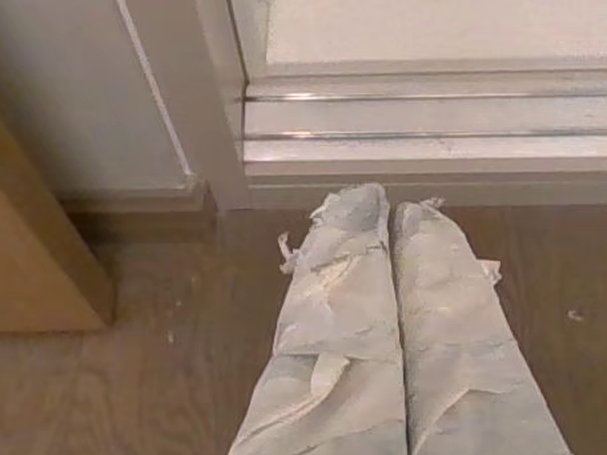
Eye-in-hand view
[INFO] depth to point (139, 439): 29 inches
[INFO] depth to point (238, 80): 31 inches
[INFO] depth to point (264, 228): 33 inches
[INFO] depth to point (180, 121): 28 inches
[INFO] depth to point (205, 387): 30 inches
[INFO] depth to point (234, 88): 30 inches
